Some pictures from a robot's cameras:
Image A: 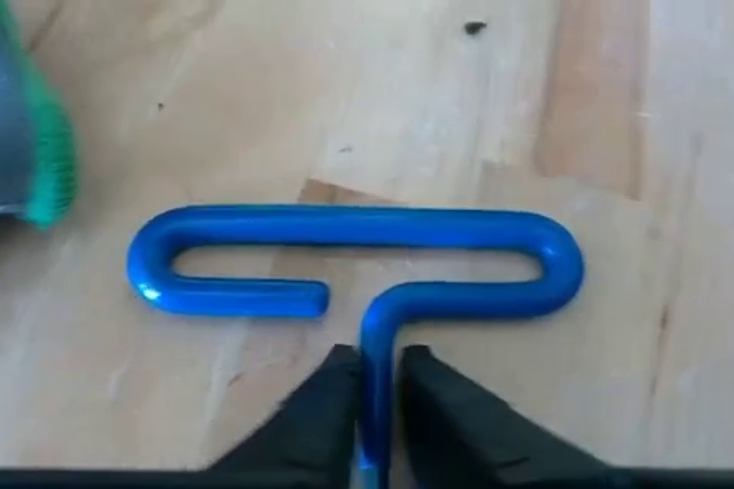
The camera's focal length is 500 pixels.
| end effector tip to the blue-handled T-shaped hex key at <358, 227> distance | 1.2 inches |
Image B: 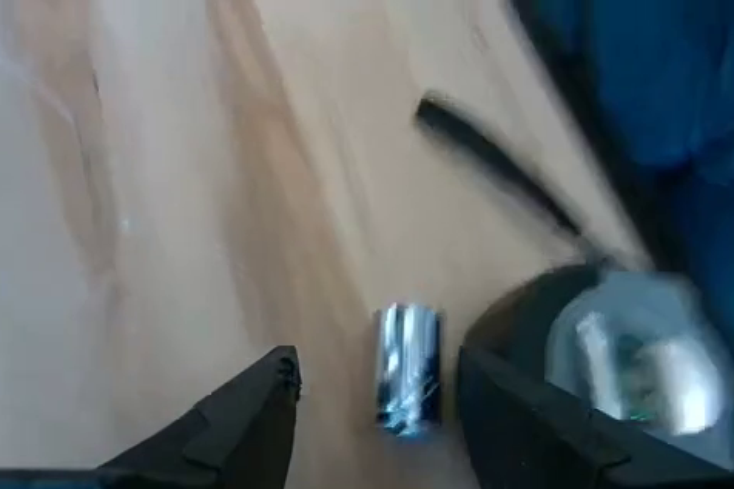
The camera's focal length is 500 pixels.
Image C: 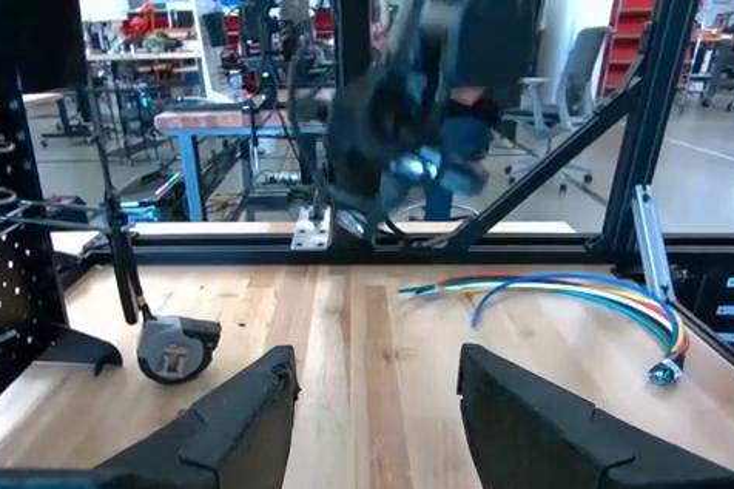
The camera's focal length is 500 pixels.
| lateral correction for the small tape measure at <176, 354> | left |
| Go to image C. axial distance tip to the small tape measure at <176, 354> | 11.3 inches |
